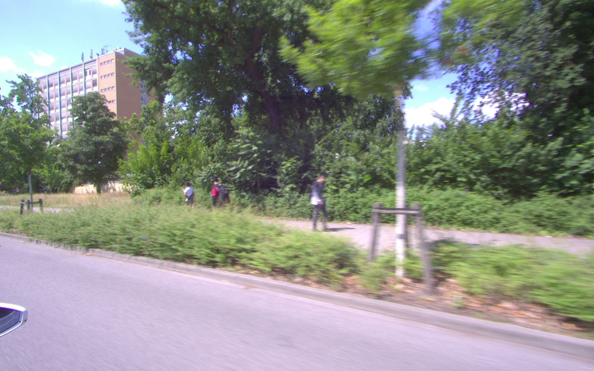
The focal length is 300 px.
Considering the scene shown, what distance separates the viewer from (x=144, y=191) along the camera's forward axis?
2222cm

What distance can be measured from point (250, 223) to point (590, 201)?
924 centimetres

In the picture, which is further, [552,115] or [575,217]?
[552,115]

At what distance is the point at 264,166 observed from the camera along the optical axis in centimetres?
1406

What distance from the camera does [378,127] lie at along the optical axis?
3048 cm

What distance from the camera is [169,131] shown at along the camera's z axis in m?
28.8

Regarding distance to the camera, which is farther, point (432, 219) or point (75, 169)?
point (75, 169)

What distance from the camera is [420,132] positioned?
11.3m

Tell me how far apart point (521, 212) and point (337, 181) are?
5.99m

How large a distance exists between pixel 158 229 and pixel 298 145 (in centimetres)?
920

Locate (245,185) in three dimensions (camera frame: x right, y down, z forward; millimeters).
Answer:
(-2443, -14, 14405)

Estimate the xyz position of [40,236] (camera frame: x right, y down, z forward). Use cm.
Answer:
(-774, 148, 917)

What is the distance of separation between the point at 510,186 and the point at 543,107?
2.91 m

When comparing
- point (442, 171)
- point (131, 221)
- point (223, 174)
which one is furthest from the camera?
point (223, 174)

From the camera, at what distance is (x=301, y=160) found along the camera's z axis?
1315 cm

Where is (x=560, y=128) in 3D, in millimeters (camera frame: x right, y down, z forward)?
(9017, -1874, 10460)

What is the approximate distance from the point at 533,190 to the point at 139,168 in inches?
910

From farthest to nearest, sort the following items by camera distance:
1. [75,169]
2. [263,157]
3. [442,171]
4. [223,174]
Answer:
[75,169] > [223,174] > [263,157] > [442,171]

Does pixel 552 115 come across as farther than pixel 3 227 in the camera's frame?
No

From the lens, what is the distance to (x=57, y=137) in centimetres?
1228

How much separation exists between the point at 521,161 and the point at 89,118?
36.3 meters

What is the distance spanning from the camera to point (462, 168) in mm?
9502

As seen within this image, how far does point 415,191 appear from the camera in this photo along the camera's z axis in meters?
10.2
